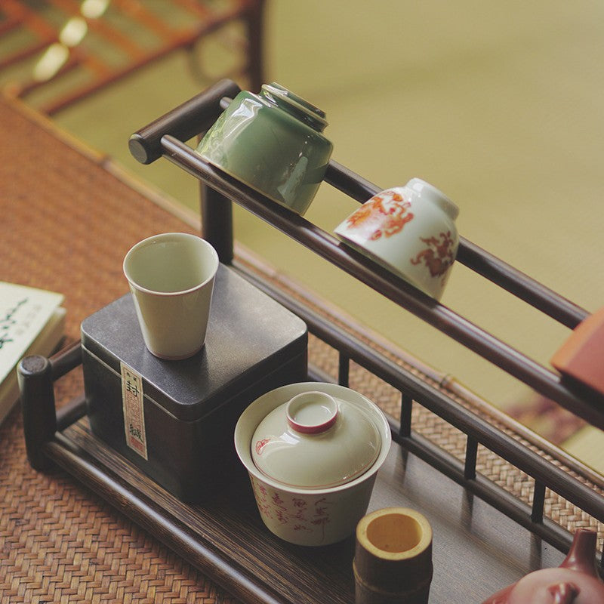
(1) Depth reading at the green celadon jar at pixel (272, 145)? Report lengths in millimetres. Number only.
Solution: 844
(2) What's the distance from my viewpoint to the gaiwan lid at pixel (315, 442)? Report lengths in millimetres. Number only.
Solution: 862
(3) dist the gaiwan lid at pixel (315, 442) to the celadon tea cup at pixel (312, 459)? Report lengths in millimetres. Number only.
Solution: 11
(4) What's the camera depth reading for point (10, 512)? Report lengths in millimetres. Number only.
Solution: 995
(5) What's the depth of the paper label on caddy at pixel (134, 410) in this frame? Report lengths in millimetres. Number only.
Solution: 942
